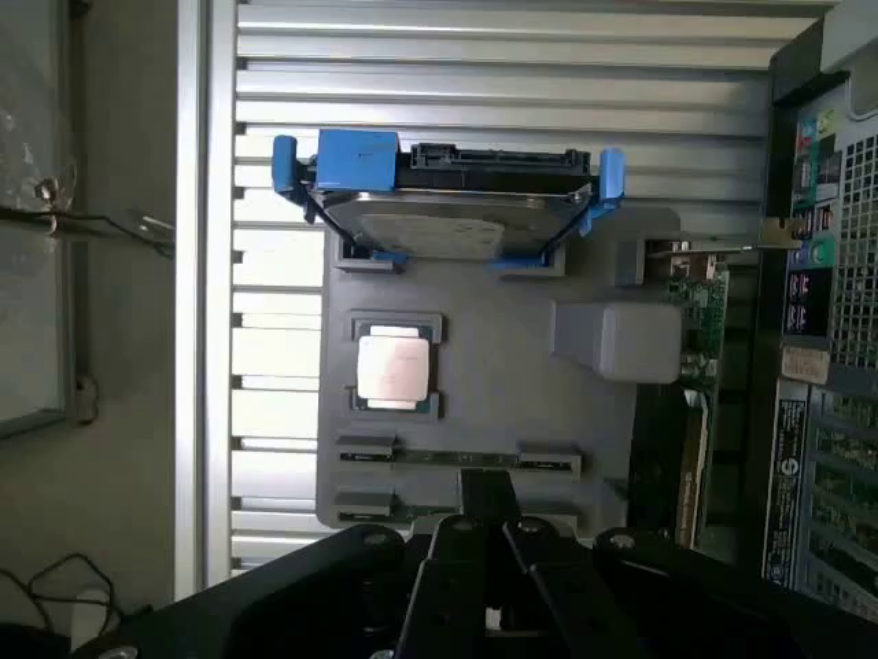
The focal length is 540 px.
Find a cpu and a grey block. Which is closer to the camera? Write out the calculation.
Cpu: at (394, 368), depth ≈ 32.0 cm
Grey block: at (616, 339), depth ≈ 19.5 cm
Compare the depths: 19.5 < 32.0
Closer to the camera: grey block
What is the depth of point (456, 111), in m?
0.334
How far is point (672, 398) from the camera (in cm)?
27.2
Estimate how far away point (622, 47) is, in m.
0.328
